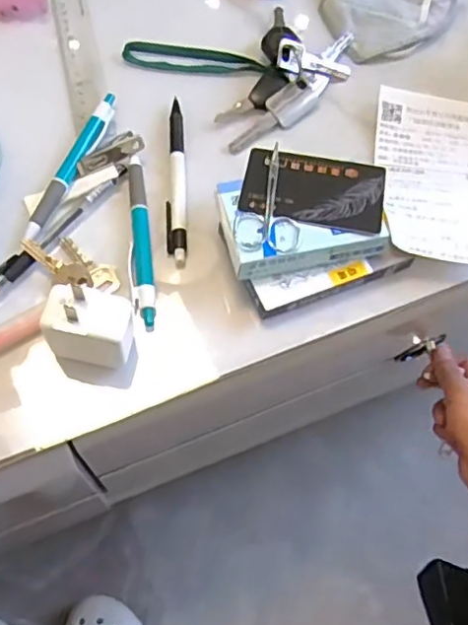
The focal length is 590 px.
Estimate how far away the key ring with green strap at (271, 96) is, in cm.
44.8
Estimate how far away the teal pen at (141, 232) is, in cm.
38.5
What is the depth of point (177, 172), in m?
0.403
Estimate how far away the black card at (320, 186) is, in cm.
36.2
